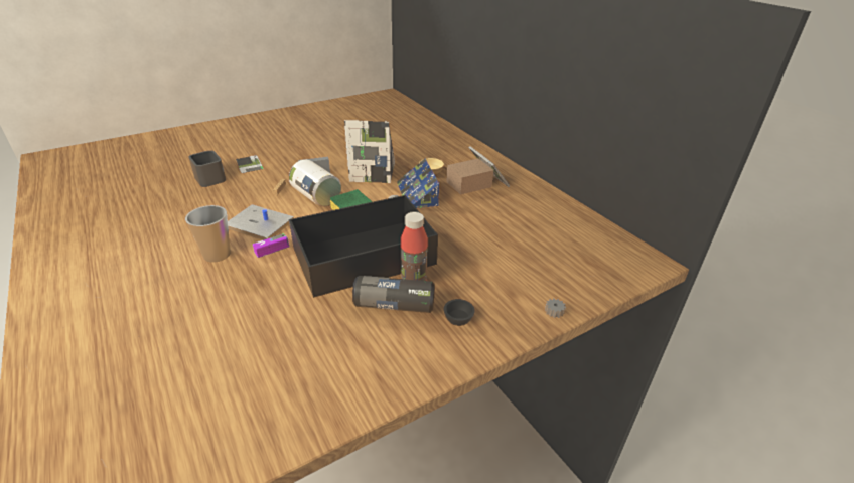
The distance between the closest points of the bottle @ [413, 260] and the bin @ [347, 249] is 1 cm.
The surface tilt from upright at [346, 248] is 90 deg.
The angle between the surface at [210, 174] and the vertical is 0 deg.
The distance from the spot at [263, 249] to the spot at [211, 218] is 11 cm.
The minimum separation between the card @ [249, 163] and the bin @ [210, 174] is 4 cm.
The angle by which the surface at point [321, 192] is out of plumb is 1 deg.
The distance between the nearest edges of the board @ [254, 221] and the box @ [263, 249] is 2 cm.
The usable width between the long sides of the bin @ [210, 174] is 5 cm.
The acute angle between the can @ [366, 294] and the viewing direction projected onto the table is 85 deg.
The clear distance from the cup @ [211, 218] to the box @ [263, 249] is 4 cm.
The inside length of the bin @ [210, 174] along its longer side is 7 cm.
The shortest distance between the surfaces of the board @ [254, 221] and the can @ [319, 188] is 6 cm.
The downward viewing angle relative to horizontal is 36 deg.
